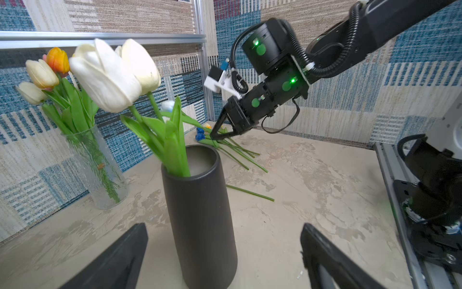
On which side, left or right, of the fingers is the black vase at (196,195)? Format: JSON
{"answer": "left"}

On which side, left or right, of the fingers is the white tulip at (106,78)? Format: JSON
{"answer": "left"}

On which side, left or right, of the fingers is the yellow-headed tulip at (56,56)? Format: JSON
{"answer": "left"}

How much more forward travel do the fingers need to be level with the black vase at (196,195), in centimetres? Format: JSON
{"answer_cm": 7.0}

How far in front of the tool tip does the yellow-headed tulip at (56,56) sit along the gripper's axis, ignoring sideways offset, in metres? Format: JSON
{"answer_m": 0.300}

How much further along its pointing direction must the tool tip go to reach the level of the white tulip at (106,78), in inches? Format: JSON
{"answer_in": 2.1}

